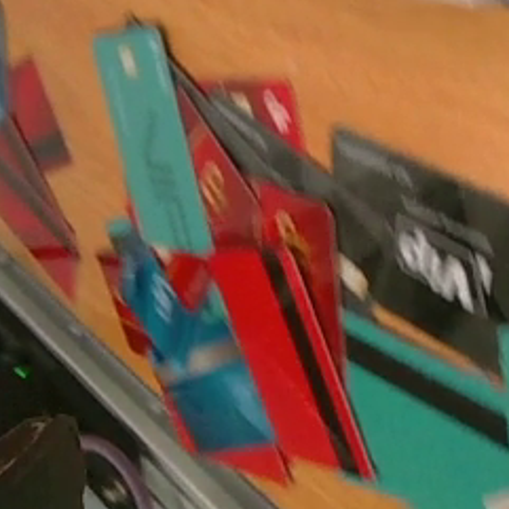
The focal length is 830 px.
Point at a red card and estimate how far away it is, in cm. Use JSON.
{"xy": [298, 383], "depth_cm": 28.8}
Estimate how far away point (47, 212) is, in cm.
42.4
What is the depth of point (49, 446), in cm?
8.9
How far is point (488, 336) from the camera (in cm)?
21.8
